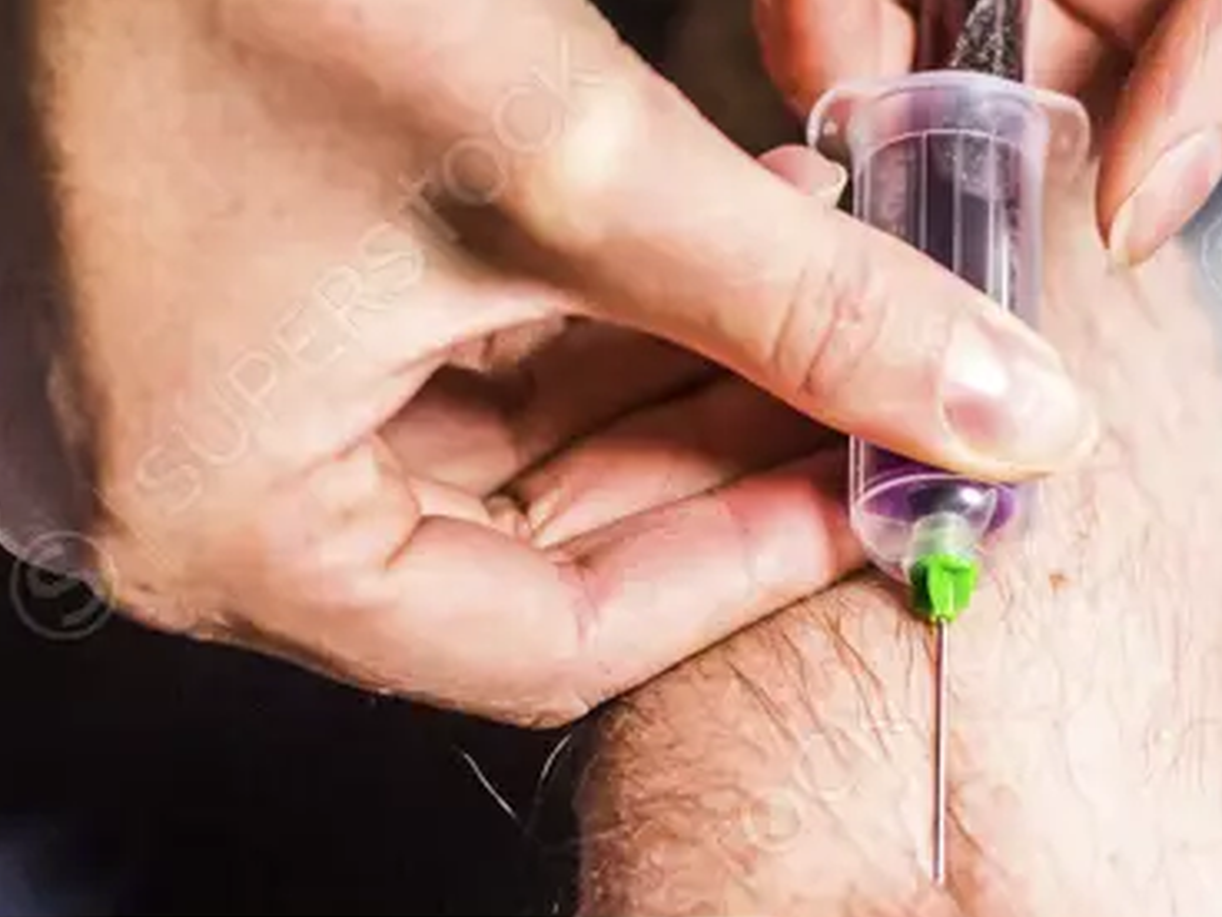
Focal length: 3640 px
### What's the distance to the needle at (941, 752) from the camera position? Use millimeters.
451mm

